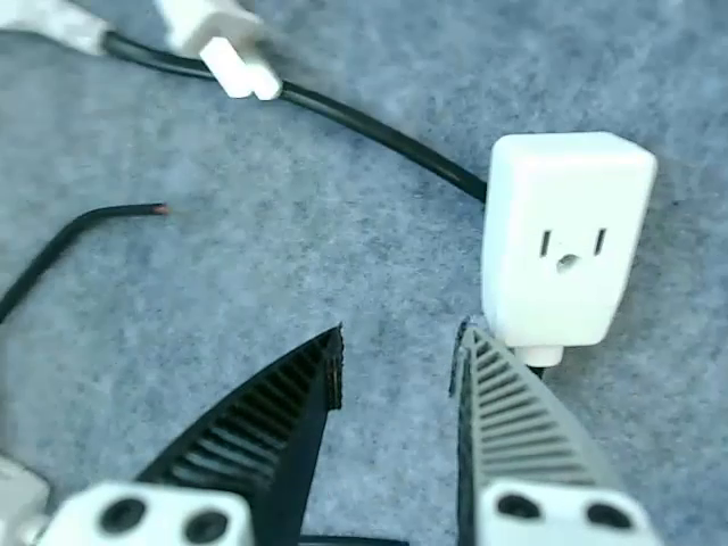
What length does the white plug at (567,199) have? 57 millimetres
